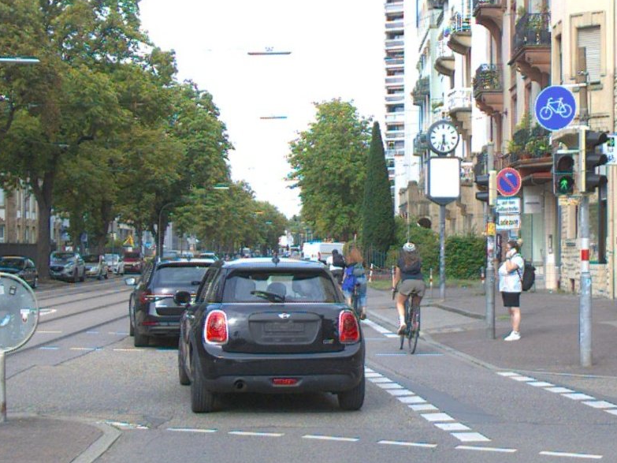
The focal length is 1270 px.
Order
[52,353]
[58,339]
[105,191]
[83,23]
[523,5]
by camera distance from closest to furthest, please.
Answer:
[52,353], [58,339], [523,5], [83,23], [105,191]

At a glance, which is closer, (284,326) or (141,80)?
(284,326)

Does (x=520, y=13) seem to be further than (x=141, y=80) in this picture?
No

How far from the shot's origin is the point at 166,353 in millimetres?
19490

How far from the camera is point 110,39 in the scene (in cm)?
6533

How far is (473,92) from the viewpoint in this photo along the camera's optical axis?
6193 cm

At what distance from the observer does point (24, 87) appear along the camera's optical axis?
5120 centimetres

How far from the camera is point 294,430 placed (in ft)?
36.2

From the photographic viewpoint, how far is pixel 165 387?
573 inches

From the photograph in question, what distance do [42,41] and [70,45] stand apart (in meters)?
8.51

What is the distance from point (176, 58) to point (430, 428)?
57.7 m

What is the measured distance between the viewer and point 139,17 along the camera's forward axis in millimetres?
67598

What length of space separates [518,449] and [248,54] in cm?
4093

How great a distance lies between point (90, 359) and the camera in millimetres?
18357

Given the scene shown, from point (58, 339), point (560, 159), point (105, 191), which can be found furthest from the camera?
point (105, 191)

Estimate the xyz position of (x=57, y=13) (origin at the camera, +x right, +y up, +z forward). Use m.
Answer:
(-12.53, 10.32, 64.17)

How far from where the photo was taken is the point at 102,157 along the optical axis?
7511 centimetres

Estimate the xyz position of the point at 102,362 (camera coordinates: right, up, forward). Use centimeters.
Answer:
(-288, -175, 1795)

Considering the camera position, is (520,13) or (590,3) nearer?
(590,3)

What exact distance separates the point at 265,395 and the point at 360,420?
91 centimetres

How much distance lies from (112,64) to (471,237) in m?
22.1

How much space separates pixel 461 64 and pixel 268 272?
58.7 meters

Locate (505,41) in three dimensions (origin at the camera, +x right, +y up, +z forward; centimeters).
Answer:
(824, 756, 5304)
